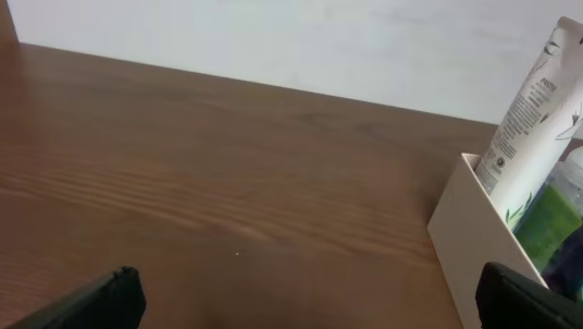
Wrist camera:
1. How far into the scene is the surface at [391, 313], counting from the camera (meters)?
0.274 m.
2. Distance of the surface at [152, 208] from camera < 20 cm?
No.
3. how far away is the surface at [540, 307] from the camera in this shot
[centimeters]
7.0 cm.
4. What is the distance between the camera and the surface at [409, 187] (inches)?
16.3 in.
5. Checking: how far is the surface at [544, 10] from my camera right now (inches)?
19.1 in.
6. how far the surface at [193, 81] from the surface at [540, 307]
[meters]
0.583 m.
